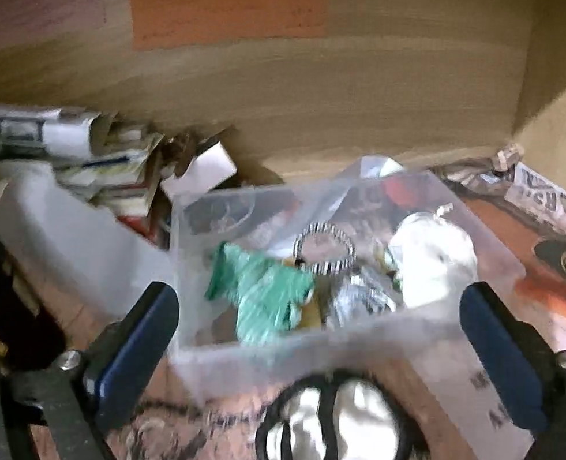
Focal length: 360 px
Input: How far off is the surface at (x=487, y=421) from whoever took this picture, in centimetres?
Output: 19.8 centimetres
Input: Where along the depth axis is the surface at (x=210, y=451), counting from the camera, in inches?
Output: 8.1 inches
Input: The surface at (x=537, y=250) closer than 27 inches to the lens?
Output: Yes
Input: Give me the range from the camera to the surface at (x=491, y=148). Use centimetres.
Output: 47.2 centimetres
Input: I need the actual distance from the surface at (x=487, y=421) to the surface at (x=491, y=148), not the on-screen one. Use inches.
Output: 16.7 inches
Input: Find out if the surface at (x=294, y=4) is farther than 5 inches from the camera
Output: Yes
